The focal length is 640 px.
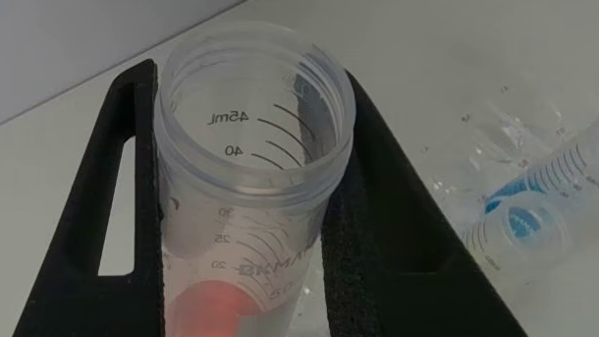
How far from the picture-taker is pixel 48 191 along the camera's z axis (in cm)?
36.6

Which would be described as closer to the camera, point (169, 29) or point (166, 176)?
point (166, 176)

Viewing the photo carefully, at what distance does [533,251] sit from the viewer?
0.41 m

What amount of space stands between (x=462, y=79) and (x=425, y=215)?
16.23 inches

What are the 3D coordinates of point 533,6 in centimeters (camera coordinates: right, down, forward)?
(18.8, -13.4, 54.7)

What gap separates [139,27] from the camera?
41.2 cm

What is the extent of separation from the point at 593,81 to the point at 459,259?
0.48 m

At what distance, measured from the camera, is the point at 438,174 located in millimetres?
432

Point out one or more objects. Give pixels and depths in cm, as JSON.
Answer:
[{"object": "red tube", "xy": [246, 192], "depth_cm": 9.6}, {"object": "blue tube", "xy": [551, 186], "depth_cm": 35.2}]

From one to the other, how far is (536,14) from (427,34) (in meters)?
0.10

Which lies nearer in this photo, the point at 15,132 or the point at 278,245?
the point at 278,245

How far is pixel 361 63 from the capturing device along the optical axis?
473 mm

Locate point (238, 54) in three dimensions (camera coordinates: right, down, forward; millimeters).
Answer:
(-11, -21, 115)

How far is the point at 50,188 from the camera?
367mm

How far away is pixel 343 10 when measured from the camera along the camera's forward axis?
499mm

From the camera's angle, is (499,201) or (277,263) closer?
(277,263)

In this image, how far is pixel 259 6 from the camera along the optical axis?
482 millimetres

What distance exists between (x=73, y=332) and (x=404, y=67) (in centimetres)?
43.2
